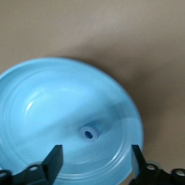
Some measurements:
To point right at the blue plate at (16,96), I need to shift 10 cm to the left and 6 cm up.
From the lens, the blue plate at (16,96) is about 18 cm away.
